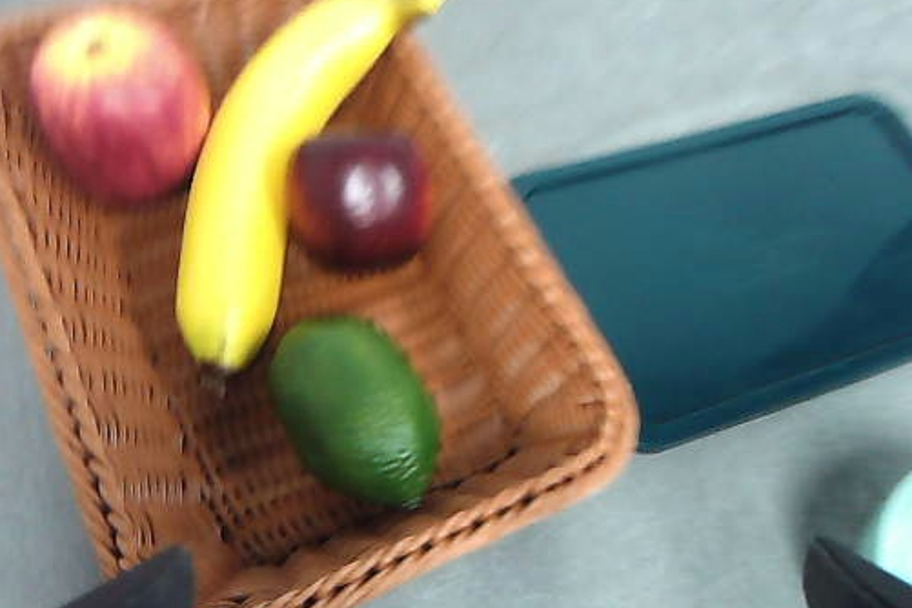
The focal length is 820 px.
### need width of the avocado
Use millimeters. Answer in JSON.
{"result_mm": 54}

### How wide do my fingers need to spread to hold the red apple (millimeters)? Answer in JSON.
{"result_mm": 69}

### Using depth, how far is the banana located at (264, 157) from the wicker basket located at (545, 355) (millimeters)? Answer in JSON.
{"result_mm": 149}

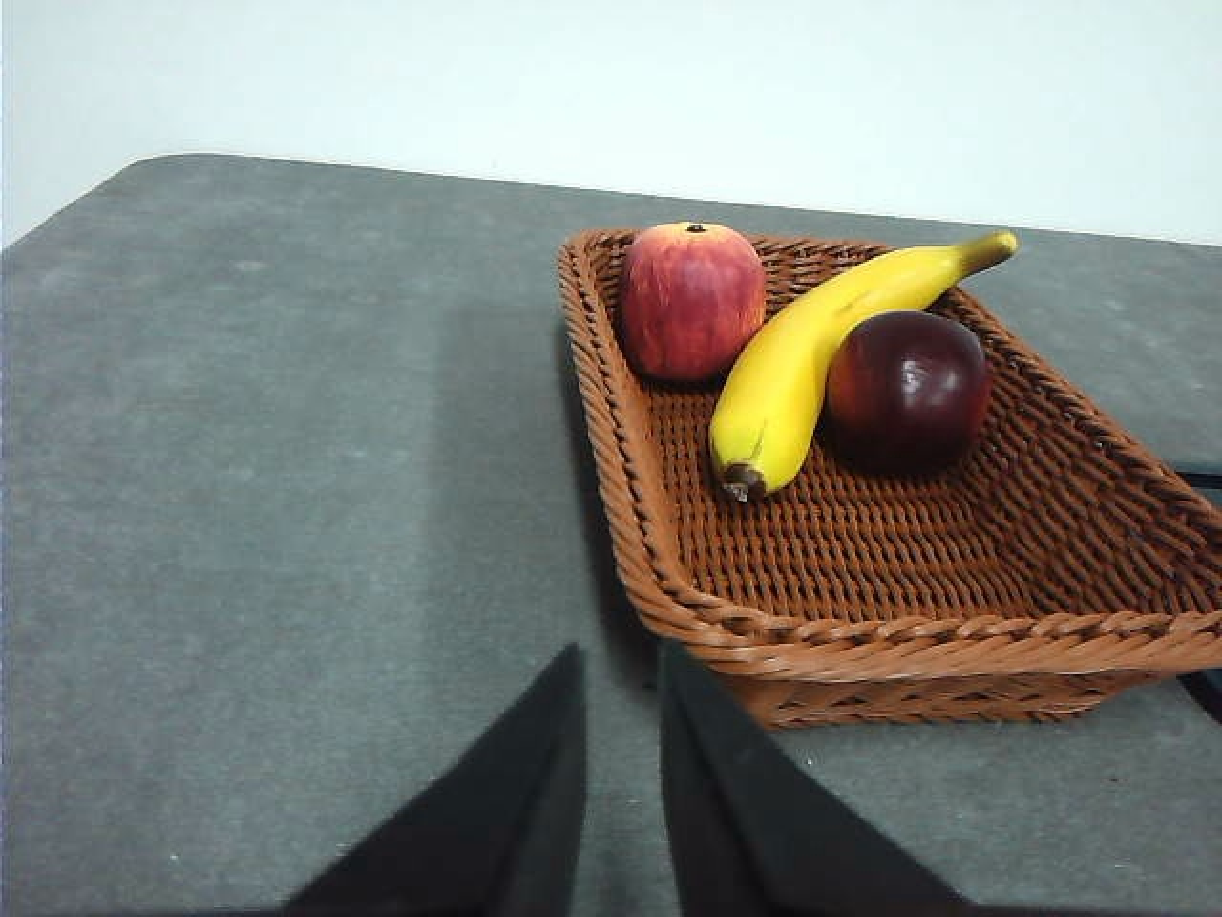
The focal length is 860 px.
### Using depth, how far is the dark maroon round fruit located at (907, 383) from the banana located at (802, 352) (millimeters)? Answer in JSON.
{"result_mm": 49}

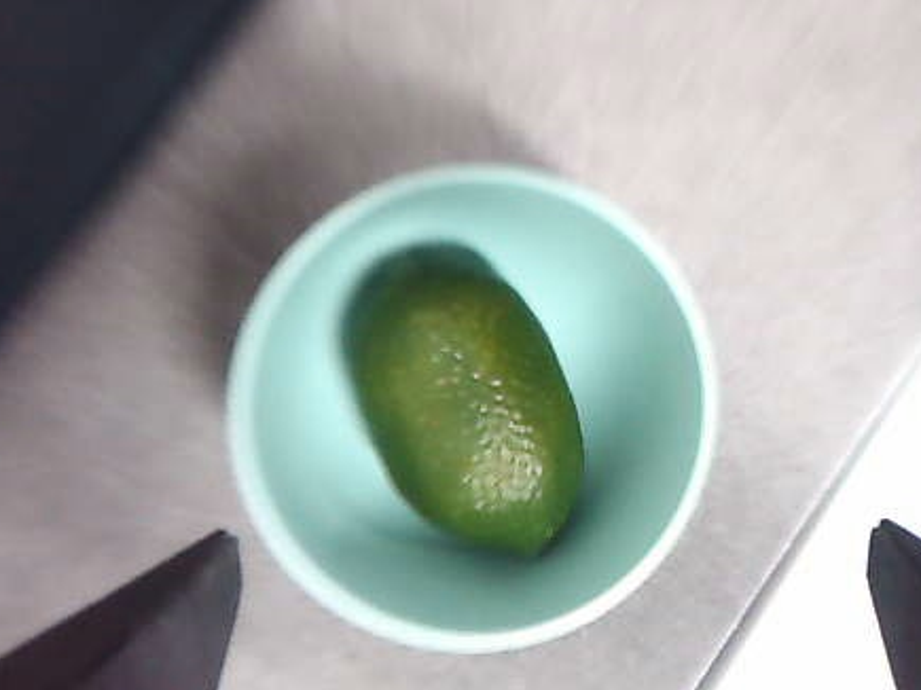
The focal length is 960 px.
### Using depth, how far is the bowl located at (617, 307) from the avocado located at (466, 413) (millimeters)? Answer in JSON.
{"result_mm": 53}

